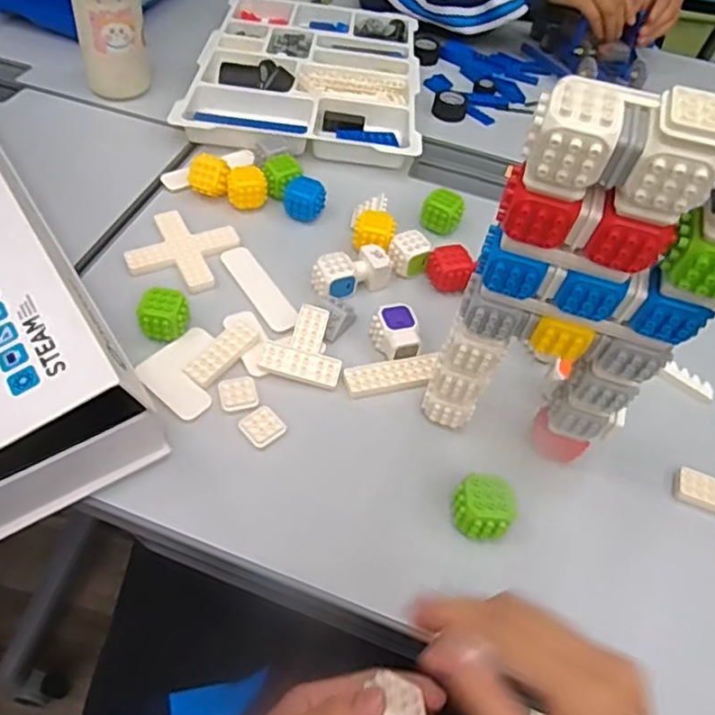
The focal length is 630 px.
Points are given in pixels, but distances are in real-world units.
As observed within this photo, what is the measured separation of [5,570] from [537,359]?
0.86 metres

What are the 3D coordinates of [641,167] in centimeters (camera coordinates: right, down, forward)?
(11.5, -7.7, 25.9)

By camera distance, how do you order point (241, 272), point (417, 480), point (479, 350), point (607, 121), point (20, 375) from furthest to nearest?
point (241, 272) → point (417, 480) → point (479, 350) → point (20, 375) → point (607, 121)

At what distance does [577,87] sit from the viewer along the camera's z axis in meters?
0.26

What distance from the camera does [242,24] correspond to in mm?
827

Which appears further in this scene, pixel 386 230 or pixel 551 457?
pixel 386 230

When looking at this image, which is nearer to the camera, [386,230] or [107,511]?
[107,511]

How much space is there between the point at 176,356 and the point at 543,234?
0.31 metres

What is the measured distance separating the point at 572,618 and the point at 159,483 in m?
0.28

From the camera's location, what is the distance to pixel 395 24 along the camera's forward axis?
0.89 metres

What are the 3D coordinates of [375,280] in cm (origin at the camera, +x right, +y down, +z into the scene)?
(1.6, -6.9, 56.1)

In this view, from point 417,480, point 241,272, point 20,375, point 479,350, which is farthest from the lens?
point 241,272

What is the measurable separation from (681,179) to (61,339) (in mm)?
330

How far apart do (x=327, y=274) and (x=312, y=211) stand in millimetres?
101

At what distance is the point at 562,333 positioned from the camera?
0.36m

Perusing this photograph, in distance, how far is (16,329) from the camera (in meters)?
0.37

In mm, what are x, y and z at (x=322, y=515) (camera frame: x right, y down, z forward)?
(-25, 110, 443)

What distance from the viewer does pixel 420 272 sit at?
578mm

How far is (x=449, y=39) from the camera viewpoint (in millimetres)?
891

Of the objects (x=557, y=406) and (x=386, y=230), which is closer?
(x=557, y=406)

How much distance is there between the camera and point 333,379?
1.613 feet

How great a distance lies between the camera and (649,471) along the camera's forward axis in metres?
0.48

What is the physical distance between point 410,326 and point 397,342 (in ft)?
0.06
